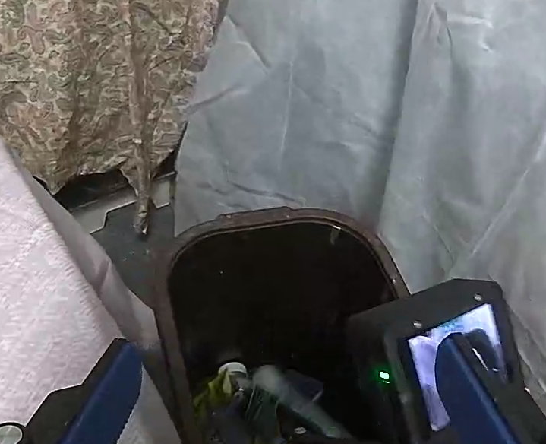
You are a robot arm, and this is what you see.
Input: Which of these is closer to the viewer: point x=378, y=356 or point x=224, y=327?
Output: point x=378, y=356
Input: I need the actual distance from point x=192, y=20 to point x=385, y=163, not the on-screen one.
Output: approximately 49.1 cm
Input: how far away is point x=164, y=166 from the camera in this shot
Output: approximately 95.0 cm
